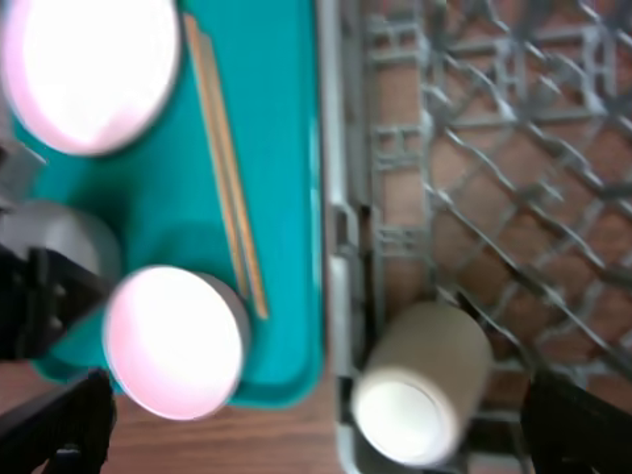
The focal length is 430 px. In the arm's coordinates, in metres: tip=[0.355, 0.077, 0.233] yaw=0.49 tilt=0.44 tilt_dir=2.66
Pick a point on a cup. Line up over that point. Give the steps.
Cup: pixel (420, 386)
Where the gripper would land: (397, 261)
Offset right in the picture ~ 0.021 m
Offset up in the picture ~ -0.048 m
Picture right, in the arm's axes = (cos(yaw), sin(yaw)) = (cos(0.49), sin(0.49)) = (0.882, 0.471)
Picture up, in the arm's axes = (-sin(yaw), cos(yaw)) = (-0.471, 0.882)
Move = offset right * picture right + offset up * picture up = 0.021 * (0.882, 0.471) + (-0.048) * (-0.471, 0.882) = (0.041, -0.032) m
Goal = tip + move = (0.355, 0.077) + (0.041, -0.032) = (0.396, 0.045) m
Length of the move = sqrt(0.041**2 + (-0.032)**2) = 0.052 m
Lined up before the move (within 0.02 m)? 0.052 >= 0.02, so no
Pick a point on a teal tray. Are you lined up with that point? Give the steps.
Teal tray: pixel (145, 188)
Where the gripper would land: (397, 261)
Offset right in the picture ~ -0.223 m
Offset up in the picture ~ 0.054 m
Picture right, in the arm's axes = (cos(yaw), sin(yaw)) = (cos(0.49), sin(0.49)) = (0.882, 0.471)
Picture up, in the arm's axes = (-sin(yaw), cos(yaw)) = (-0.471, 0.882)
Move = offset right * picture right + offset up * picture up = -0.223 * (0.882, 0.471) + 0.054 * (-0.471, 0.882) = (-0.222, -0.057) m
Goal = tip + move = (0.355, 0.077) + (-0.222, -0.057) = (0.133, 0.020) m
Length of the move = sqrt((-0.222)**2 + (-0.057)**2) = 0.229 m
Lined up (within 0.02 m)? 0.229 >= 0.02, so no
